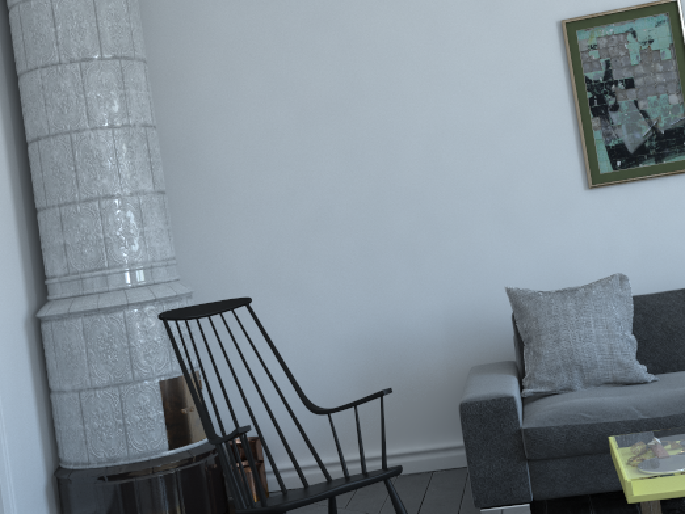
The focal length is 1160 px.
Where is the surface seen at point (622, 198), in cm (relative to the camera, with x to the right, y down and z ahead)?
(132, -28, 542)

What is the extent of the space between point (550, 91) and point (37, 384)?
2.74 m

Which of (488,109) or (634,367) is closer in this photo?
(634,367)

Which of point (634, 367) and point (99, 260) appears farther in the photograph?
point (99, 260)

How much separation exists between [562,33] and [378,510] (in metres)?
2.36

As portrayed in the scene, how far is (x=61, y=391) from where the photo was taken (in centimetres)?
524

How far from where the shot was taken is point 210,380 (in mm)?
5764

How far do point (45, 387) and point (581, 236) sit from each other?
2.60m

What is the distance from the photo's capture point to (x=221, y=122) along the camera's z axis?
225 inches

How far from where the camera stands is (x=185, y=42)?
5.72 meters

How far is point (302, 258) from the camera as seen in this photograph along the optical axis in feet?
18.6

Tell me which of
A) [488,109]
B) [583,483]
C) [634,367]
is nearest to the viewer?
[583,483]

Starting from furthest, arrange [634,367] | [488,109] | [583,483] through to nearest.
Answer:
1. [488,109]
2. [634,367]
3. [583,483]

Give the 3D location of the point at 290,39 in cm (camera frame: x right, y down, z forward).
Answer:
(-26, -107, 564)

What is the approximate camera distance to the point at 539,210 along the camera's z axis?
548 cm

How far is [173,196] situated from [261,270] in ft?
1.90

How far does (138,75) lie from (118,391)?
4.74ft

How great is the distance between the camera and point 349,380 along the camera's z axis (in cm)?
566

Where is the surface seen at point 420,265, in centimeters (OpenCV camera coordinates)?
(38, 4, 558)

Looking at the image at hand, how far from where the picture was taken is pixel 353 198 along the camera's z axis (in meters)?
5.62

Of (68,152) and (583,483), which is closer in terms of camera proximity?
(583,483)

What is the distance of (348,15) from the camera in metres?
5.59

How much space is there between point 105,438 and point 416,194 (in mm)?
1820
